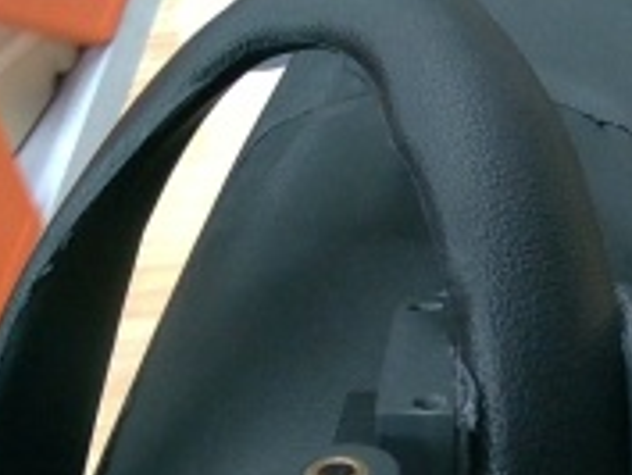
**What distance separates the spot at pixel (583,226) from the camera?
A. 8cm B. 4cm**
A

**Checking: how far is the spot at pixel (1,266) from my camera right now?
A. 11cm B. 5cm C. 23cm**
C

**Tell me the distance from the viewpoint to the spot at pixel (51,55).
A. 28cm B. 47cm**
A

